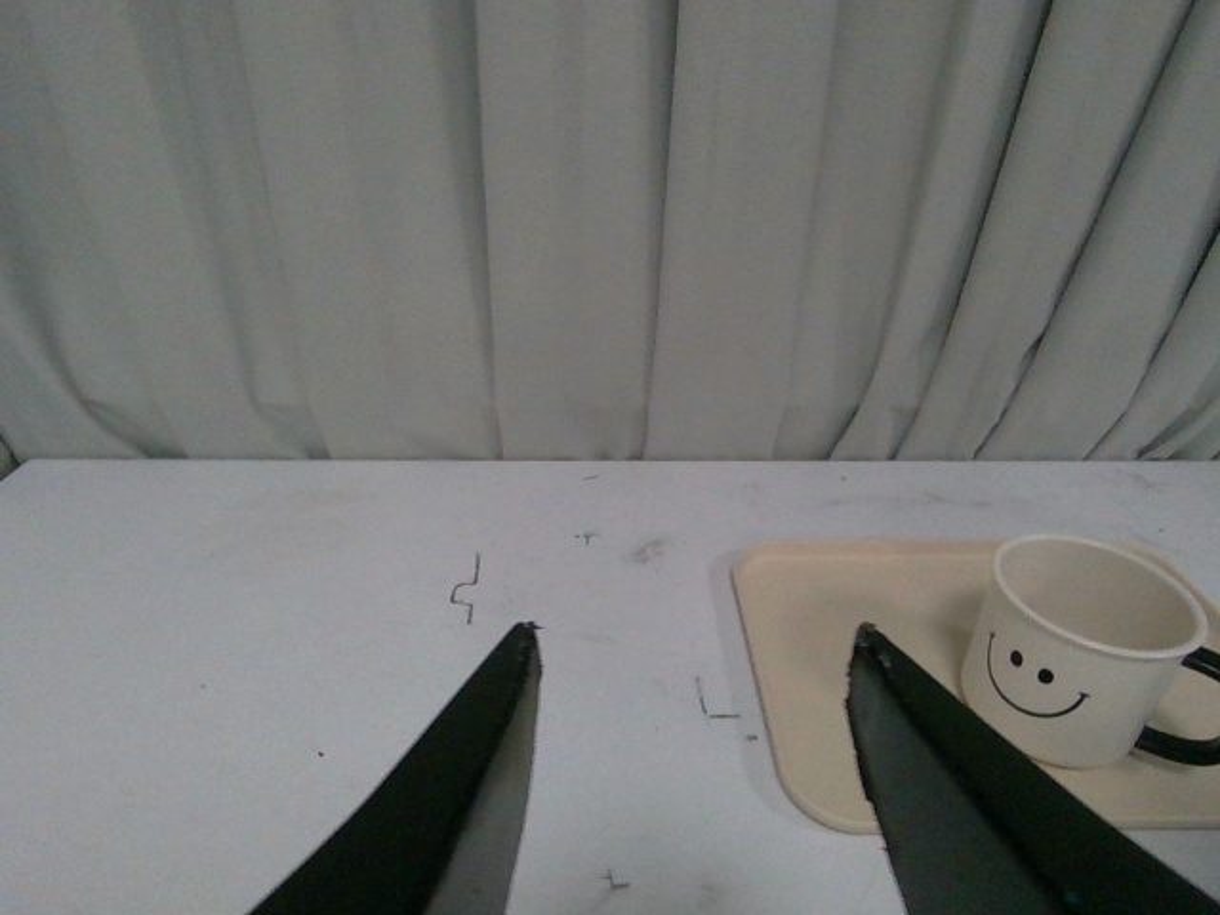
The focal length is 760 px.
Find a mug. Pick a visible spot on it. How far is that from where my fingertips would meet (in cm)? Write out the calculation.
Where the fingertips would meet: at (676, 629), depth: about 10.2 cm
Mug: at (1108, 668), depth: about 33.6 cm
Ahead = object depth - fingertip depth = 33.6 - 10.2 = 23.4 cm
Right of the fingertips: about 21.3 cm
Down from the fingertips: about 6.7 cm
Distance = sqrt(ahead^2 + right^2 + down^2) = sqrt(23.4^2 + 21.3^2 + 6.7^2) = 32.3 cm
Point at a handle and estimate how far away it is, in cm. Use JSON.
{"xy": [1188, 752], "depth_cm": 36.7}
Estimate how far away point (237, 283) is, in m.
0.535
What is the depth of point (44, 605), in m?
0.484
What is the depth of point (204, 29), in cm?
45.0
